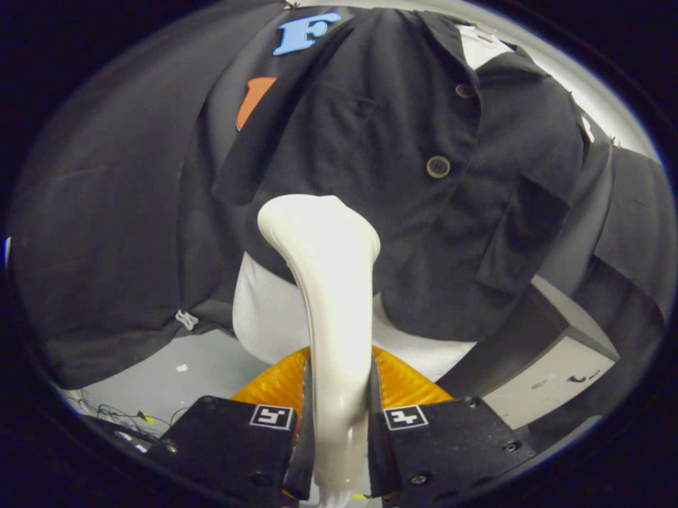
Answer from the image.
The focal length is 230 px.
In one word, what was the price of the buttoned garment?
Unknown

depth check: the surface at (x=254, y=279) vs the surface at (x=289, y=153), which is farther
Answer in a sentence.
Of the surface at (x=254, y=279) and the surface at (x=289, y=153), the camera is farther from the surface at (x=254, y=279).

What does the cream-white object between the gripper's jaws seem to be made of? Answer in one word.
Plastic

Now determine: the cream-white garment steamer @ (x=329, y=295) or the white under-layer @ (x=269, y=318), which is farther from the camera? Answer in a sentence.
Between the cream-white garment steamer @ (x=329, y=295) and the white under-layer @ (x=269, y=318), the one lying at greater depth is the white under-layer.

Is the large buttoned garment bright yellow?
No, the buttoned garment is black.

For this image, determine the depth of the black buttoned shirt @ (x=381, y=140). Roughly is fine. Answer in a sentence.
Along the camera's viewing axis, the black buttoned shirt @ (x=381, y=140) is 20 centimetres out.

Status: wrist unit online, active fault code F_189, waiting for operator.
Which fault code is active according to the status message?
The active fault code is F_189.

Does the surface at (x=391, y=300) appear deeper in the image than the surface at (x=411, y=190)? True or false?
True

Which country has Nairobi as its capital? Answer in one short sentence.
Nairobi is the capital of Kenya.

